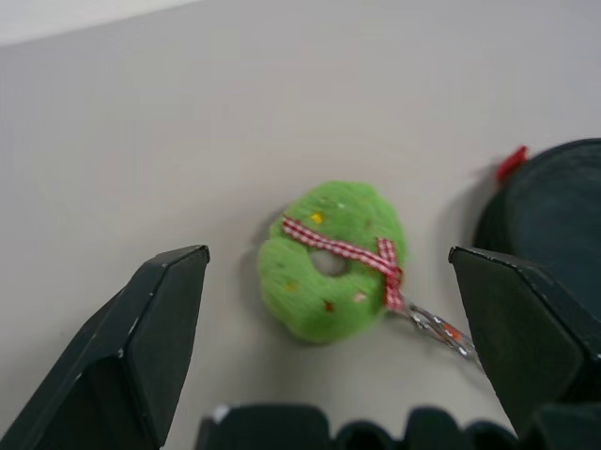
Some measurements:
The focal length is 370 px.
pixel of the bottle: No bottle in view
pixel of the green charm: (x=333, y=258)
